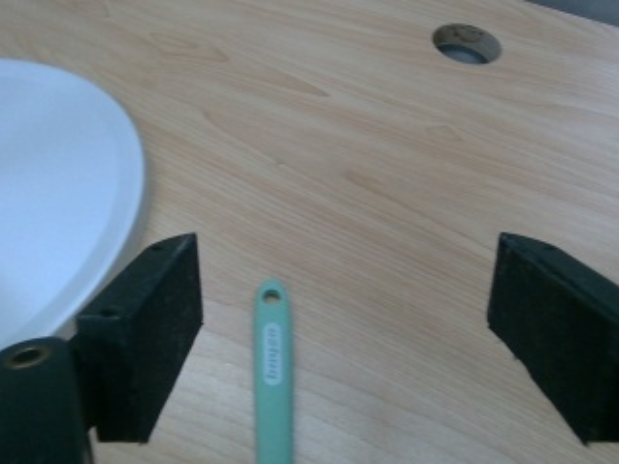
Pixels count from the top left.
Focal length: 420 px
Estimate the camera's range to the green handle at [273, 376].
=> 15.8 centimetres
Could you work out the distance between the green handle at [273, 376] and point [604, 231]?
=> 18.1 centimetres
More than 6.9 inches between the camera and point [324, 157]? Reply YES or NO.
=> YES
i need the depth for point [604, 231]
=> 21.2 centimetres
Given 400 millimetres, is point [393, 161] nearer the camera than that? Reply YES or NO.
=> YES
